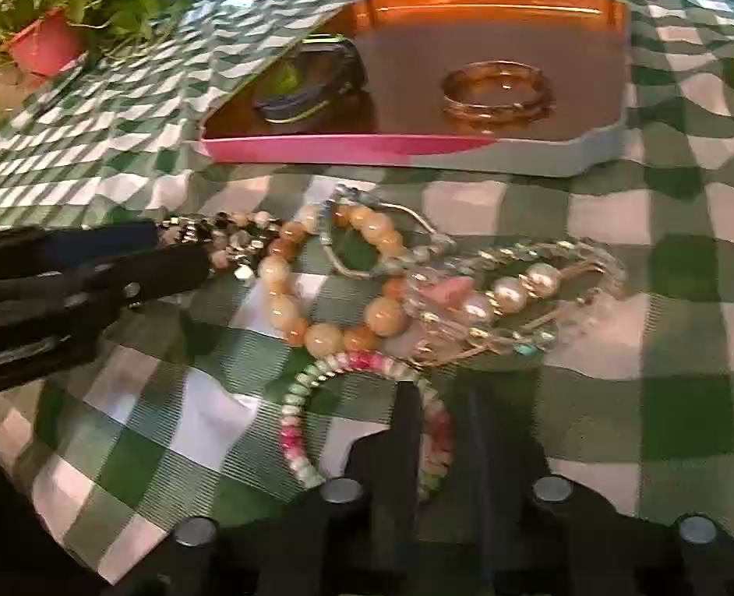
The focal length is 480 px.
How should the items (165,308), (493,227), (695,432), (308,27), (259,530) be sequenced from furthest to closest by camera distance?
(308,27) > (165,308) > (493,227) > (695,432) > (259,530)

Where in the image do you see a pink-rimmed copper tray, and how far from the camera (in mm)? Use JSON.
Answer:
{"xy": [545, 154], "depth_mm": 177}

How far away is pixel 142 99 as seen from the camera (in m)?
0.429

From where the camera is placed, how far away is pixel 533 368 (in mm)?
135

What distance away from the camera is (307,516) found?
72 mm

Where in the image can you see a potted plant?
(47, 8)

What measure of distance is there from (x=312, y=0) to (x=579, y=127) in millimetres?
459

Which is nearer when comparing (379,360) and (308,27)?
(379,360)

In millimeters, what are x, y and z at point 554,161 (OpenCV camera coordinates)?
(75, -55, 178)

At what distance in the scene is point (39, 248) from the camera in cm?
17.4

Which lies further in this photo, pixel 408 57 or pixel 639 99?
pixel 408 57

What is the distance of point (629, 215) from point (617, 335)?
0.056 meters

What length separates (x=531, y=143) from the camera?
6.94 inches

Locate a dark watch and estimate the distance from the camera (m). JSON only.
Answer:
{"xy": [308, 82], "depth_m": 0.267}

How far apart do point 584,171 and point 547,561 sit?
0.164 m

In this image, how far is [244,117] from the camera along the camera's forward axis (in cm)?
30.7

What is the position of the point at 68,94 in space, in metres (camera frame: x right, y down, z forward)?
(-0.491, -0.307, 0.605)

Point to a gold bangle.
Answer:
(496,95)

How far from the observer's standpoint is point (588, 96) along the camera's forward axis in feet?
0.743

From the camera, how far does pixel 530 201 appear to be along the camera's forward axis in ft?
0.579

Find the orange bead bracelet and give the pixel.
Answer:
(328, 306)

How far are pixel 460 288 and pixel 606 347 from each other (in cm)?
5.0
